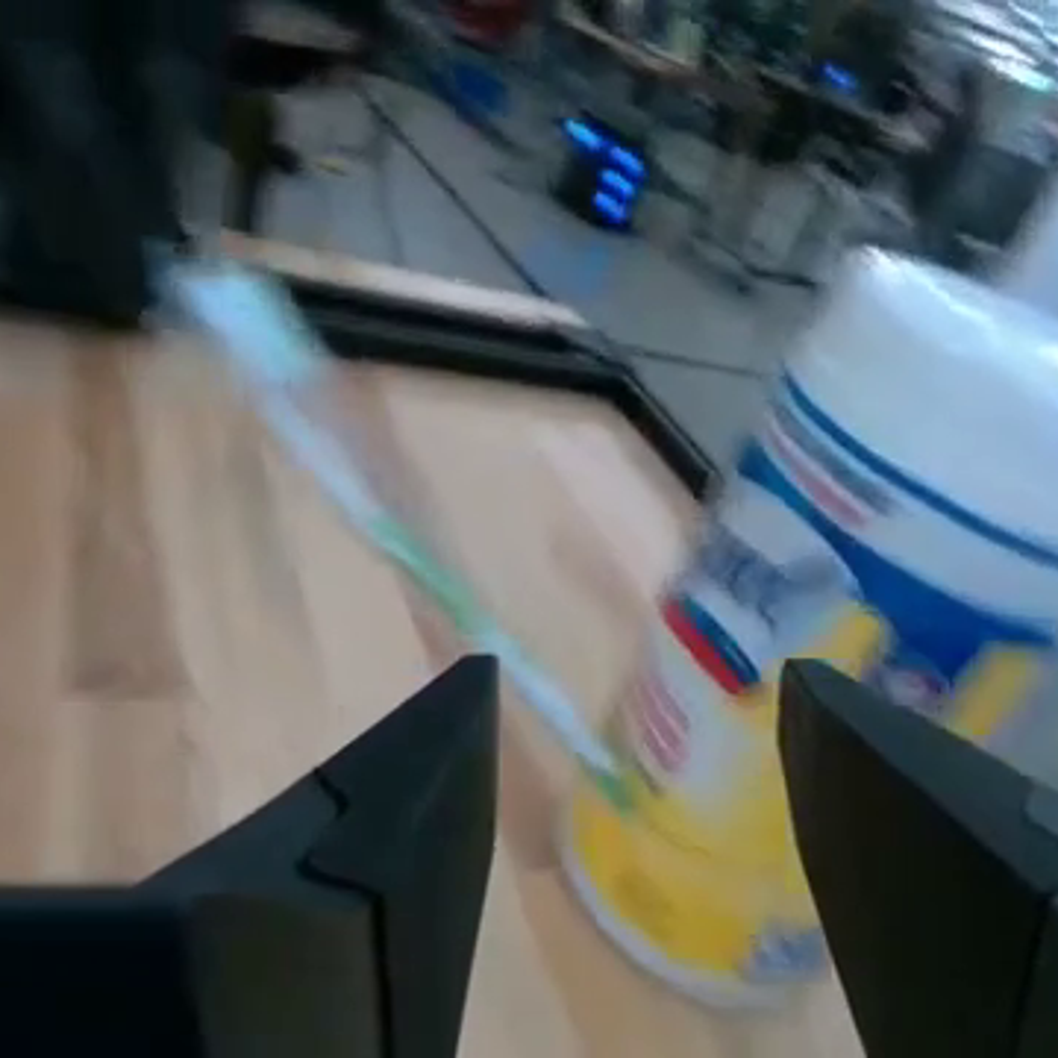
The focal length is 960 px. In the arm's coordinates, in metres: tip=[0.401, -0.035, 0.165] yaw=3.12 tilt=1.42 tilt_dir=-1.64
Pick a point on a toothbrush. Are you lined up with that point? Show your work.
Toothbrush: at (383, 548)
Going straight down, the gripper lands: below the picture
Gap right in the picture ≈ -0.031 m
Gap up in the picture ≈ 0.293 m
Picture right, in the arm's axes = (cos(yaw), sin(yaw)) = (cos(3.12), sin(3.12)) = (-1.000, 0.022)
Picture up, in the arm's axes = (-sin(yaw), cos(yaw)) = (-0.022, -1.000)
Move = gap right × picture right + gap up × picture up = -0.031 × (-1.000, 0.022) + 0.293 × (-0.022, -1.000) = (0.025, -0.294) m
Goal = tip + move = (0.401, -0.035) + (0.025, -0.294) = (0.426, -0.329) m
Length of the move = √(0.025² + (-0.294)²) = 0.295 m
Lined up (within 0.02 m)? 0.295 ≥ 0.02, so no
